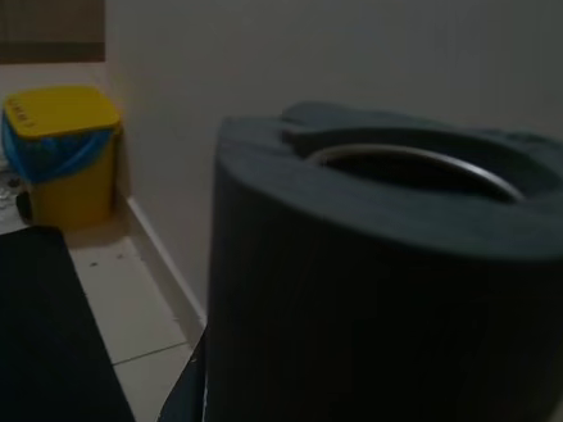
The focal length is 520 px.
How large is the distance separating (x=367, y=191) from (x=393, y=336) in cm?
2.2

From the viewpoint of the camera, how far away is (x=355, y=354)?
0.07 metres

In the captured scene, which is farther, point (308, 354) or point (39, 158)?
point (39, 158)

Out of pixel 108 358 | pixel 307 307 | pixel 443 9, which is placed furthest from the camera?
pixel 108 358

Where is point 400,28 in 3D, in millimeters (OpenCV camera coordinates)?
(102, -157, 455)

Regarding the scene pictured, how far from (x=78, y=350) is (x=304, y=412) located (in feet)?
3.00

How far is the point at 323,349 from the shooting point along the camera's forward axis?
0.240ft

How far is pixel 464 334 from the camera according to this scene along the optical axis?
7.9 centimetres

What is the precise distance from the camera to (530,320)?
0.12 m

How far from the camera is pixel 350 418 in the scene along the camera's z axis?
0.248 feet

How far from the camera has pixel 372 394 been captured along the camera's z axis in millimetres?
75

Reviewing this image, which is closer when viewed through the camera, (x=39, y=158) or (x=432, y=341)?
(x=432, y=341)

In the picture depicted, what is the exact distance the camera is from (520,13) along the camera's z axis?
0.37 m

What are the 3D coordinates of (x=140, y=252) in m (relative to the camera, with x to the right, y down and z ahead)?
(-0.310, 0.089, 1.111)

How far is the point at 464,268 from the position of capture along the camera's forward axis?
75mm

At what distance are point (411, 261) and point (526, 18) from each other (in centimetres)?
36.0

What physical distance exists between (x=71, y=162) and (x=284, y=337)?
41.29 inches
